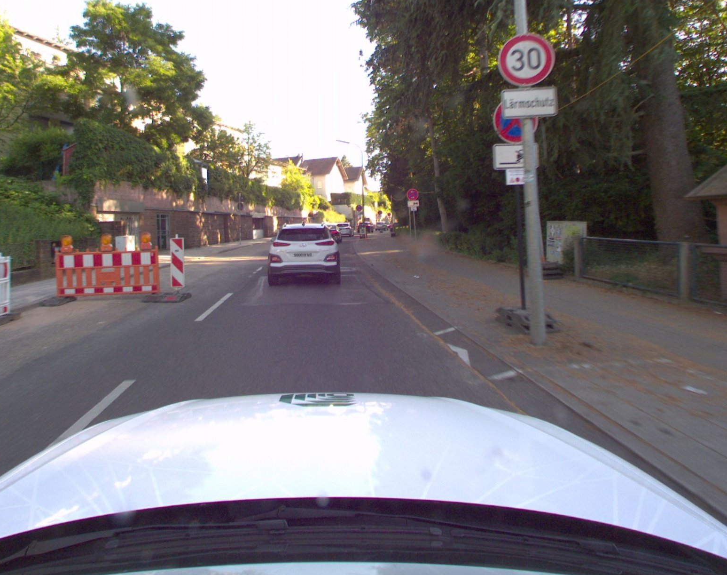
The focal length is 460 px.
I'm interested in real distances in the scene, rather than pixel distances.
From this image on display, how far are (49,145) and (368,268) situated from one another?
1681 centimetres

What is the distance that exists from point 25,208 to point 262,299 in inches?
533

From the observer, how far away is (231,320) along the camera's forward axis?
722 cm

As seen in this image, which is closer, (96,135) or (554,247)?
(554,247)

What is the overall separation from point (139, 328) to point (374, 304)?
4.06m

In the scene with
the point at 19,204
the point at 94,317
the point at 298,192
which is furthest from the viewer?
the point at 298,192

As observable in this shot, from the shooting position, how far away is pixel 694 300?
7.54 meters

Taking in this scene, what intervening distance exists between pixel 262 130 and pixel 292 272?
131 ft

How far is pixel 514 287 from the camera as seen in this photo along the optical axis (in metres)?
9.37

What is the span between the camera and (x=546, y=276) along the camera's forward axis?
10419 millimetres

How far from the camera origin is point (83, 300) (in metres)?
9.26

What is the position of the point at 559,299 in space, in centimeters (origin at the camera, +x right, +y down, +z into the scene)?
(318, 14, 808)

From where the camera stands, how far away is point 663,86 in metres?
10.1

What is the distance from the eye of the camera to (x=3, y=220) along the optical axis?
1229 centimetres

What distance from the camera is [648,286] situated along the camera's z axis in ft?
27.5

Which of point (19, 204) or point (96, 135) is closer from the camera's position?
point (19, 204)

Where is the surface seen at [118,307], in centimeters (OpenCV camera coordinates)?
(-478, 39, 849)

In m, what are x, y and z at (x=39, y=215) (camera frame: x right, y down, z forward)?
(-11.99, -2.55, 15.32)

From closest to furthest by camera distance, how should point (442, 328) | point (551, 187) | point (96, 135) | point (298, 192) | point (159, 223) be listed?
point (442, 328) → point (551, 187) → point (96, 135) → point (159, 223) → point (298, 192)

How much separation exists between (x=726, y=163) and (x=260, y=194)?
43.4 m

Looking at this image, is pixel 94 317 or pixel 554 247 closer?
pixel 94 317

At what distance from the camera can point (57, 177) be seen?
1756cm

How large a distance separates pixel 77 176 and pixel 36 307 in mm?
12735
